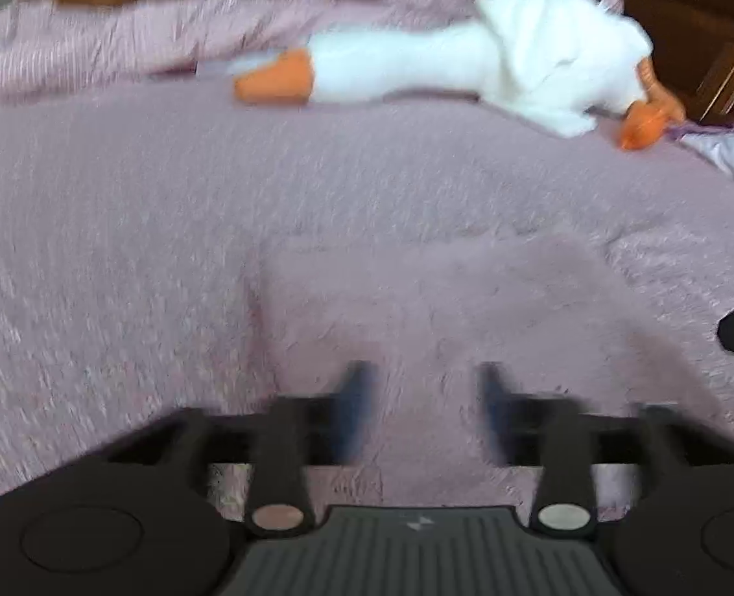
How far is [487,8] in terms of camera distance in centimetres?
72.0

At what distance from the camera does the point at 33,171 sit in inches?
18.48

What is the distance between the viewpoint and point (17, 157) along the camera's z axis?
0.499 m

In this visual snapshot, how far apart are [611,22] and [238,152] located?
2.596 feet

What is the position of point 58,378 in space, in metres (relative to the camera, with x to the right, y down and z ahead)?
(-0.197, 0.054, 0.261)

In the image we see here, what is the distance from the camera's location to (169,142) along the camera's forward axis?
56.2 cm

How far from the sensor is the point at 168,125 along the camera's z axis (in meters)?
0.610

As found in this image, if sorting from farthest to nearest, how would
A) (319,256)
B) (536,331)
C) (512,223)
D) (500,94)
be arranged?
(500,94), (512,223), (319,256), (536,331)

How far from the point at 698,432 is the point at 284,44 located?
96.8 centimetres

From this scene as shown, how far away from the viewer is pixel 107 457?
7.5 cm

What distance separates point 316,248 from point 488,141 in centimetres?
39.1

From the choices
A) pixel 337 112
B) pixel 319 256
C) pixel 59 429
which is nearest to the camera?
pixel 59 429

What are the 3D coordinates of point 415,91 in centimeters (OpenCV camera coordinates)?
(8.0, -35.7, 78.9)

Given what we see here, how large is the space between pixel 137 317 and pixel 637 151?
81.8 cm

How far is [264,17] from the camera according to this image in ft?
2.725

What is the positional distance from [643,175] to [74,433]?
770 mm

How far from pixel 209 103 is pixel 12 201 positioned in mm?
371

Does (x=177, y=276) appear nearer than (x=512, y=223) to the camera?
Yes

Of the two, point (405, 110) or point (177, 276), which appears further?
point (405, 110)

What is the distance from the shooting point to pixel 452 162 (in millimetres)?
580

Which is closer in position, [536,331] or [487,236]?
[536,331]

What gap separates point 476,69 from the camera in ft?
2.525

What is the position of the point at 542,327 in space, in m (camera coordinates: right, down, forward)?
(0.128, 0.023, 0.343)
